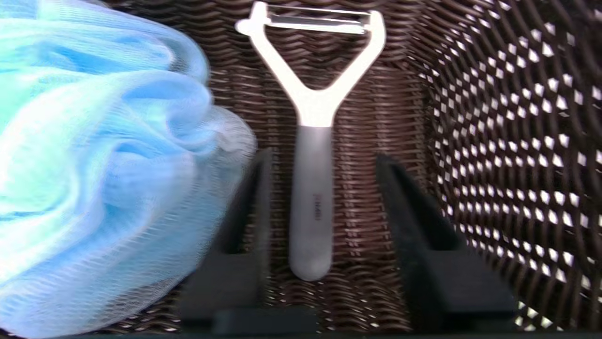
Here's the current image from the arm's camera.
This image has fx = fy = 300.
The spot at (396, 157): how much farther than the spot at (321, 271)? 0.033 metres
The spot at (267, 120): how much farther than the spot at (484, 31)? 0.048 metres
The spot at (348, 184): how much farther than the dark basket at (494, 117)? 0.043 metres
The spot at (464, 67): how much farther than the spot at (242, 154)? 0.032 metres
